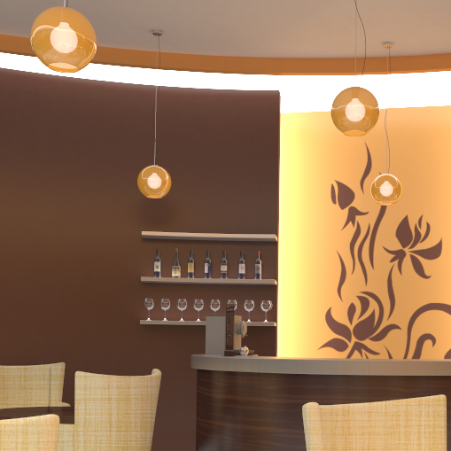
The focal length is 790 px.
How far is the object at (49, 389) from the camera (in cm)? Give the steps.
Endpoints: (49, 367), (48, 413)
True span ≈ 34.1 cm
Span in pixels = sqrt((49 - 48)^2 + (413 - 367)^2) = 46 px
Distance from the camera = focal length * true span / span in pixels = 790 * 34.1 / 46 = 585.6 cm
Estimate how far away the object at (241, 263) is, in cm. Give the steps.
Endpoints: (241, 250), (241, 279)
True span ≈ 29.2 cm
Span in pixels = 279 - 250 = 29 px
Distance from the camera = focal length * true span / span in pixels = 790 * 29.2 / 29 = 795.4 cm
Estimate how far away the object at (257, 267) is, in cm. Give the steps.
Endpoints: (258, 251), (258, 279)
True span ≈ 28.8 cm
Span in pixels = 279 - 251 = 28 px
Distance from the camera = focal length * true span / span in pixels = 790 * 28.8 / 28 = 812.6 cm
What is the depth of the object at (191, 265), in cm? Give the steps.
Endpoints: (191, 249), (190, 278)
True span ≈ 28.9 cm
Span in pixels = sqrt((191 - 190)^2 + (278 - 249)^2) = 29 px
Distance from the camera = focal length * true span / span in pixels = 790 * 28.9 / 29 = 787.3 cm
